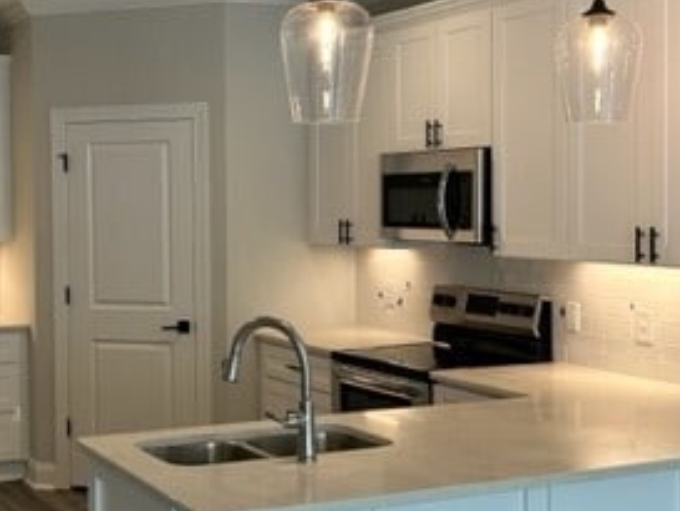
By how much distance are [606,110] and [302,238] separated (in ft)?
9.66

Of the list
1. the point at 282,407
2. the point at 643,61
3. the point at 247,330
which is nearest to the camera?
the point at 247,330

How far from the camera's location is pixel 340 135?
573 centimetres

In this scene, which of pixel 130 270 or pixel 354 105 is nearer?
pixel 354 105

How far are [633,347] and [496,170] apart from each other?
33.0 inches

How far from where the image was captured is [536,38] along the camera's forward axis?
176 inches

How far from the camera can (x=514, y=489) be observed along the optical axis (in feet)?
10.2

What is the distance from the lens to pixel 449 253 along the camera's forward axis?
545cm

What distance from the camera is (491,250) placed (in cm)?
511

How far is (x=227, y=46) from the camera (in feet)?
18.9

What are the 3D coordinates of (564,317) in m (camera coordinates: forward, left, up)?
(4.87, -0.88, -0.25)

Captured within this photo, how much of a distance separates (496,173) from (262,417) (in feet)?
6.25

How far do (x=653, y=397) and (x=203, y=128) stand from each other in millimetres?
2657

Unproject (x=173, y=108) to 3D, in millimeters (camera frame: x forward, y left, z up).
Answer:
(5839, 840, 743)

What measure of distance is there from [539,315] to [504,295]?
221 millimetres

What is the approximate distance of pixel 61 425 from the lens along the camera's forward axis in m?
6.04

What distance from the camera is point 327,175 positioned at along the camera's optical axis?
5.84 m

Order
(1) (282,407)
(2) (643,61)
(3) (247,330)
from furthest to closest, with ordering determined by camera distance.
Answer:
(1) (282,407) > (2) (643,61) > (3) (247,330)

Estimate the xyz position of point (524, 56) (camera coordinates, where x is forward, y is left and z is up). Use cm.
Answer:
(455, -69, 76)

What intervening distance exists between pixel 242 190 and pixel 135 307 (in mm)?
822

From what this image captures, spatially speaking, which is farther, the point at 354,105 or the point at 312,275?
the point at 312,275

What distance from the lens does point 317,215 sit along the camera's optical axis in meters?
5.93

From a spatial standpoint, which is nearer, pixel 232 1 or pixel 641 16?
pixel 641 16
